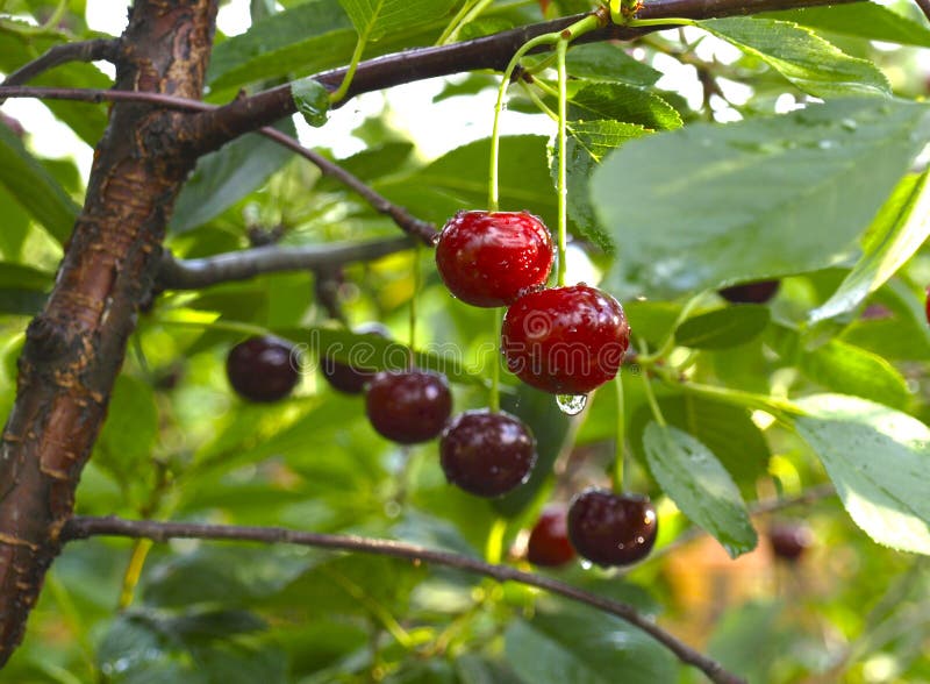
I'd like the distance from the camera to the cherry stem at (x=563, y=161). Estimated at 26.1 cm.
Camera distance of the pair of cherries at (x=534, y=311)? Close to 26.7 cm.
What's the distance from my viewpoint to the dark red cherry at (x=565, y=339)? Roughly 26.3 cm from the viewpoint.
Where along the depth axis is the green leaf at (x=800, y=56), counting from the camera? It's about 26.4 cm away.
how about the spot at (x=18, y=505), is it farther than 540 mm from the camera No
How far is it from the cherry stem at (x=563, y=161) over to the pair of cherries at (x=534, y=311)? It comes to 2.6 cm.
